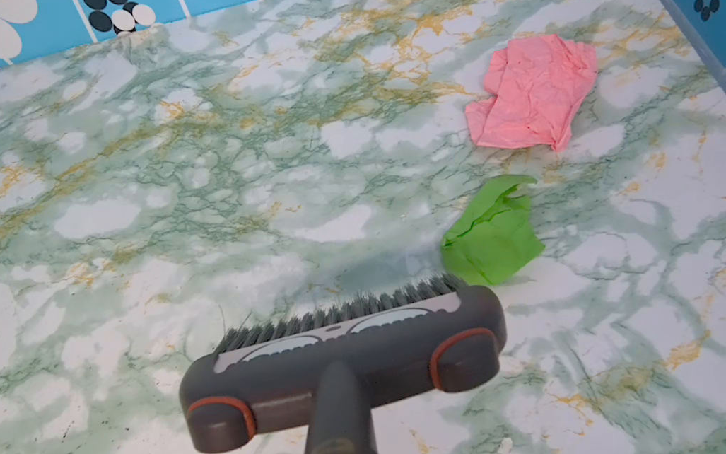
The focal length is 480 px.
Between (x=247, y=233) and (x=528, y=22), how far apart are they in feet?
1.065

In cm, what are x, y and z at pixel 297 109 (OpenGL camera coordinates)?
(-6.3, 10.6, -45.7)

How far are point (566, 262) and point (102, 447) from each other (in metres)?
0.356

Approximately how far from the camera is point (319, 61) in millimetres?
484

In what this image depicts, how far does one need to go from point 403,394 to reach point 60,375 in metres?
0.323

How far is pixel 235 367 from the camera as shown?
0.159 metres

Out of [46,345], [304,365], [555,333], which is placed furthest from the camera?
[46,345]

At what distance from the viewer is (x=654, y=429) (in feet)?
0.970

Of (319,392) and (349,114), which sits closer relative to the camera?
(319,392)

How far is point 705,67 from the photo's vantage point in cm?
41.9

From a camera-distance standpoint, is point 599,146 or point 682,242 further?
point 599,146

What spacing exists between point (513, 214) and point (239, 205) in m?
0.224

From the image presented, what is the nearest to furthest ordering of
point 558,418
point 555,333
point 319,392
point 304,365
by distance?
1. point 319,392
2. point 304,365
3. point 558,418
4. point 555,333

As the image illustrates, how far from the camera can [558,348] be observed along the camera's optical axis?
32.5 centimetres

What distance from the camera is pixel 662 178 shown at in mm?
375

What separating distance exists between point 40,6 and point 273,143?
0.324 meters

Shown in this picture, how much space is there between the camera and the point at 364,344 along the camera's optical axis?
0.159 meters

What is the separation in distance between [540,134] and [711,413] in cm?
21.0

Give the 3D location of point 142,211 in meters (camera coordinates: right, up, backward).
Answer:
(-0.202, 0.013, -0.423)

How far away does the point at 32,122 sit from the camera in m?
0.500

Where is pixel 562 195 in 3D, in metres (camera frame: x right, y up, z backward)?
(0.153, 0.022, -0.380)

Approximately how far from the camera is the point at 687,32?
505mm
